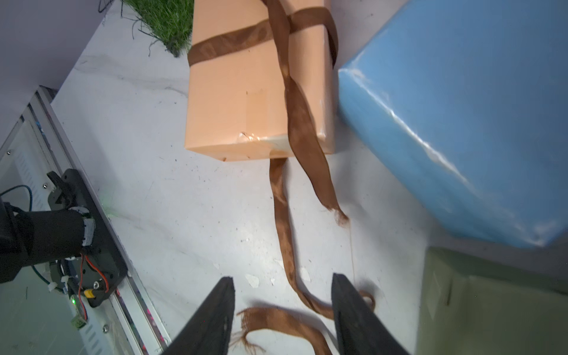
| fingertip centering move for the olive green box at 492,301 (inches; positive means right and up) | (4, 0) |
